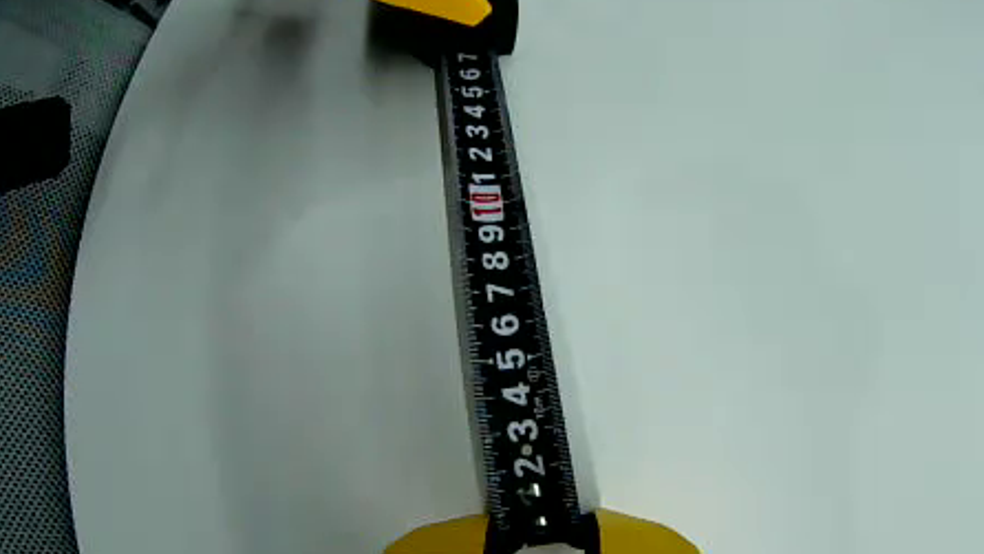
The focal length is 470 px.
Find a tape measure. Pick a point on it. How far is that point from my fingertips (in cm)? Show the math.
Where the fingertips would meet: pixel (556, 495), depth ≈ 12.5 cm
Tape measure: pixel (508, 369), depth ≈ 11.7 cm
Forward = object depth - fingertip depth = 11.7 - 12.5 = -0.8 cm
Right of the fingertips ≈ -1.3 cm
Down from the fingertips ≈ -4.0 cm
Distance = √(forward² + right² + down²) = √((-0.8)² + (-1.3)² + (-4.0)²) = 4.3 cm
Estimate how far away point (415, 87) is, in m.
0.176
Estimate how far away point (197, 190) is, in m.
0.164
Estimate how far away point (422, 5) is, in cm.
13.3
